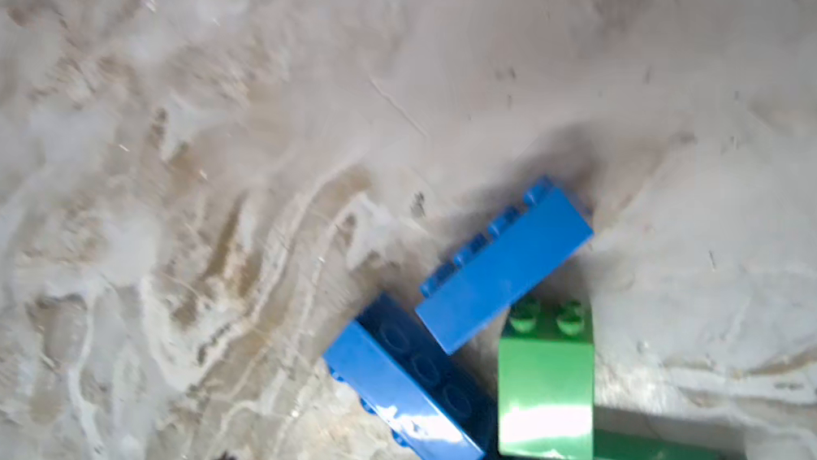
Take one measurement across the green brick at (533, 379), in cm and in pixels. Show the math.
True size ≈ 3.1 cm
Opposite edges: (498, 379), (592, 380)
Size in the image = sqrt((592 - 498)^2 + (380 - 379)^2) = 94 px
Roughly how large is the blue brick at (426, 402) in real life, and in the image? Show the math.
True size ≈ 6.2 cm
Opposite edges: (351, 324), (481, 459)
Size in the image = sqrt((481 - 351)^2 + (459 - 324)^2) = 187 px
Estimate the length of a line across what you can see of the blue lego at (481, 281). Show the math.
True size ≈ 6.3 cm
Opposite edges: (428, 328), (572, 203)
Size in the image = sqrt((572 - 428)^2 + (328 - 203)^2) = 191 px
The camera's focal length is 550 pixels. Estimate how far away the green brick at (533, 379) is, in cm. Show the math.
Distance = focal length * true size / size in the image = 550 * 3.1 / 94 = 18.1 cm
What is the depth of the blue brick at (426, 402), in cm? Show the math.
Distance = focal length * true size / size in the image = 550 * 6.2 / 187 = 18.2 cm
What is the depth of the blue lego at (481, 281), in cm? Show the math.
Distance = focal length * true size / size in the image = 550 * 6.3 / 191 = 18.1 cm
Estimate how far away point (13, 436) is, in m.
0.267
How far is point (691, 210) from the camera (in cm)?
19.7
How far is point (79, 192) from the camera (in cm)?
24.6
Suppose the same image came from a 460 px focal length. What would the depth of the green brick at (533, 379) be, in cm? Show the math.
Distance = focal length * true size / size in the image = 460 * 3.1 / 94 = 15.2 cm
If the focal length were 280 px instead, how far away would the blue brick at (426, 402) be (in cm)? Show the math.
Distance = focal length * true size / size in the image = 280 * 6.2 / 187 = 9.3 cm
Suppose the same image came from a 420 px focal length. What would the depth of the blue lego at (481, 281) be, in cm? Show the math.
Distance = focal length * true size / size in the image = 420 * 6.3 / 191 = 13.9 cm
